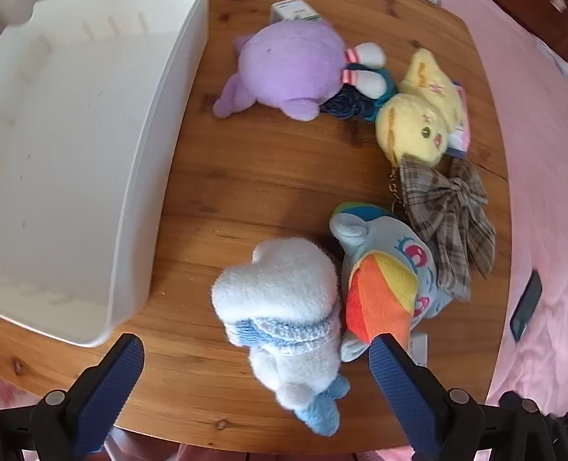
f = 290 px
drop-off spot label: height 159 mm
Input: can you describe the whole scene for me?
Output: a bunch of soft toys are lying on a wooden surface next to a white bin, with a plaid bow among them. there's pink fabric along the right side, and dark gripper fingers poke in from the bottom corners.
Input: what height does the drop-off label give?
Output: the label gives a height of 159 mm.
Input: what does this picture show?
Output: it shows several plush toys and a white bin on a wooden surface, seen from above by a gripper camera.
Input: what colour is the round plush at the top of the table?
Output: light purple
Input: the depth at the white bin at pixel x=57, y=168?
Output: The white bin at pixel x=57, y=168 appears at a camera distance of 0.230 m.
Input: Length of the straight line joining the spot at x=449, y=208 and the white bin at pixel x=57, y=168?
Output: The distance of the spot at x=449, y=208 from the white bin at pixel x=57, y=168 is about 0.384 m.
